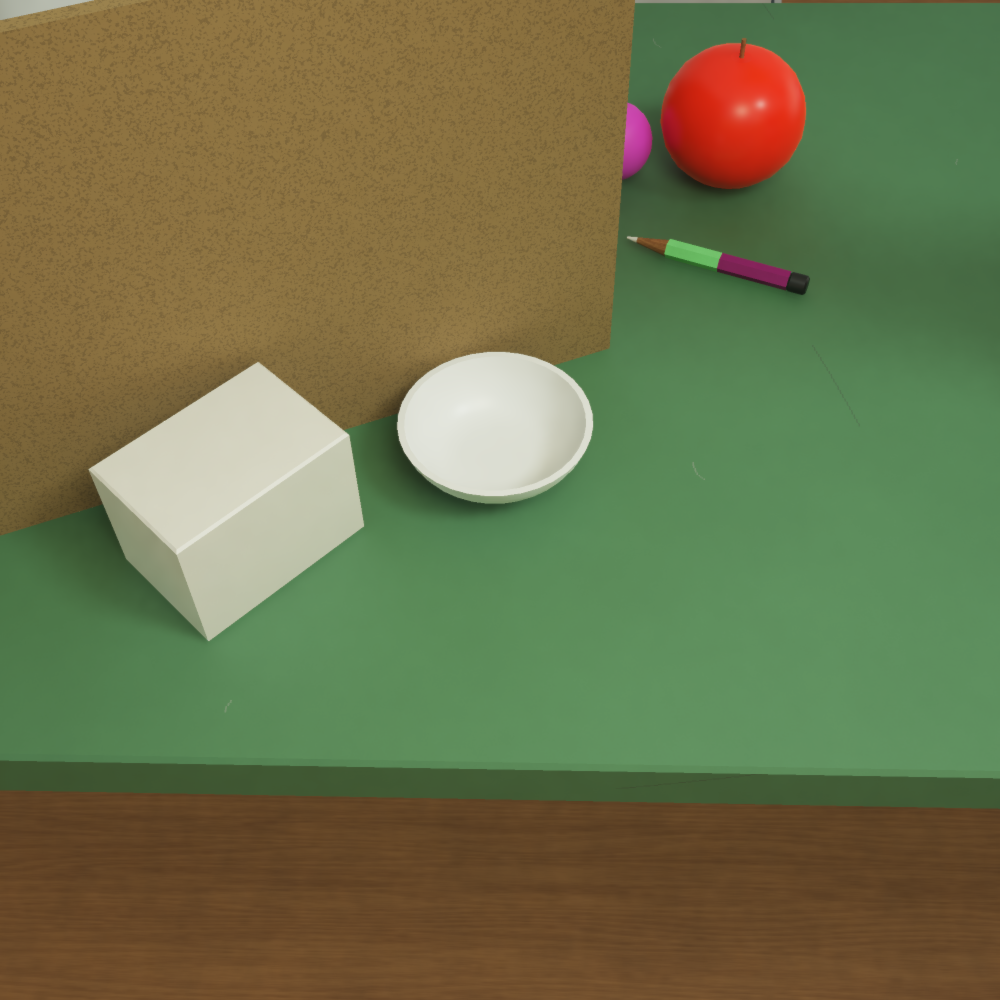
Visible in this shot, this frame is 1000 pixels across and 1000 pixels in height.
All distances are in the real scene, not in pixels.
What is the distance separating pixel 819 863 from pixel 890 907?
82 millimetres

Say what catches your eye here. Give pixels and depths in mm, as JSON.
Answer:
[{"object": "block", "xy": [231, 497], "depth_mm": 470}, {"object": "pencil", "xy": [727, 264], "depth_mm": 631}]

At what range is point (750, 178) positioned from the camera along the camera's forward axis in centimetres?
65.5

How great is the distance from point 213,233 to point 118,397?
8.6 centimetres

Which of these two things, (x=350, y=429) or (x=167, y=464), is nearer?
(x=167, y=464)

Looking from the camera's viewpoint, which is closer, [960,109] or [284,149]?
[284,149]

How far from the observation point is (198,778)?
479mm

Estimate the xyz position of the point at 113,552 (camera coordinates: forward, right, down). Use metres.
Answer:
(0.531, -0.166, 0.023)

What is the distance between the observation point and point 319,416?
1.627 ft

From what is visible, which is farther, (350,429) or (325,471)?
(350,429)

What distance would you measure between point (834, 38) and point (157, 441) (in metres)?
0.524

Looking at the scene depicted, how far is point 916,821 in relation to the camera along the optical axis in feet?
4.447

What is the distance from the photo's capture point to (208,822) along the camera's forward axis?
1368 millimetres

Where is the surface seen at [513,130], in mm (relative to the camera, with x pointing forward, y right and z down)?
(487, 5, -146)

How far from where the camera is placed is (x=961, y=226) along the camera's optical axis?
660mm

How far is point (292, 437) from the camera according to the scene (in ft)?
1.605

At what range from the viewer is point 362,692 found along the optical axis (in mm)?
486

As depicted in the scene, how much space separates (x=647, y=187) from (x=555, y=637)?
0.300m
